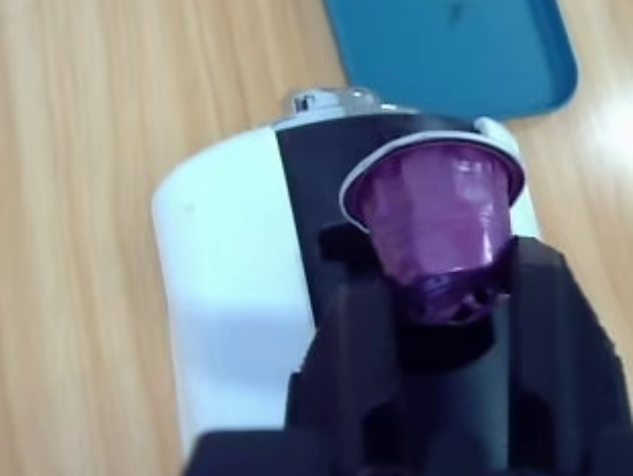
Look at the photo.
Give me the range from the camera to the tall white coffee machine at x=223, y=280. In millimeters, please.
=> 131
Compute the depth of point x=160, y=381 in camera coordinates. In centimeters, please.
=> 32.3
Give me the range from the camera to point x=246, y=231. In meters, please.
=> 0.133
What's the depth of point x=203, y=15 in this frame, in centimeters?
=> 38.4
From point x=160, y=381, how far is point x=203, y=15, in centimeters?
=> 20.9
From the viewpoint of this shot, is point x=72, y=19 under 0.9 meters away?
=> Yes.
